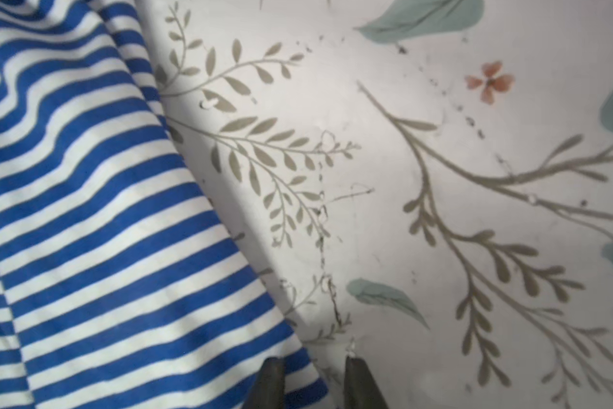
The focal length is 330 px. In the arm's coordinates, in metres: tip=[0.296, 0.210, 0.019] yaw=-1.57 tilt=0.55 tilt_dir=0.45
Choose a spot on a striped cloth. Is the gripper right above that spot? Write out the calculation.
Striped cloth: pixel (86, 319)
Where the gripper would land: (313, 371)
Error right in the image: about -0.073 m
Error up in the image: about 0.012 m
Image right, in the arm's axes = (cos(yaw), sin(yaw)) = (cos(-1.57), sin(-1.57)) = (0.001, -1.000)
Image up, in the arm's axes = (-sin(yaw), cos(yaw)) = (1.000, 0.001)
Move = error right * image right + error up * image up = -0.073 * (0.001, -1.000) + 0.012 * (1.000, 0.001) = (0.012, 0.073) m
New position = tip + move = (0.296, 0.210) + (0.012, 0.073) = (0.308, 0.283) m
Length of the move = sqrt(0.012^2 + 0.073^2) = 0.074 m
Lined up (within 0.02 m)? 0.074 >= 0.02, so no
